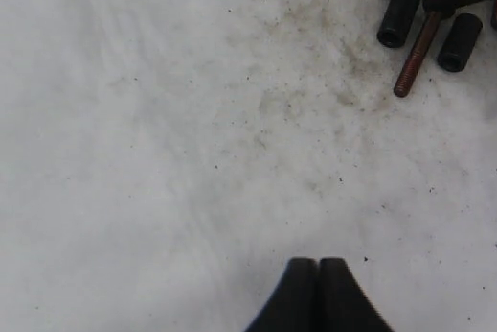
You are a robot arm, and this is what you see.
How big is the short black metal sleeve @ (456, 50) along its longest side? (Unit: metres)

0.038 metres

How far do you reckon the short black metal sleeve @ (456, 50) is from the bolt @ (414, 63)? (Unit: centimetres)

2.7 centimetres

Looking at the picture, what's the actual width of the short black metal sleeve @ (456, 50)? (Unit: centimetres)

1.7 centimetres

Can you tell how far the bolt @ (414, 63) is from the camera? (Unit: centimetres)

28.9 centimetres

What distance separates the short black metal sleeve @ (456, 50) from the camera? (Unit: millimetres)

289 millimetres

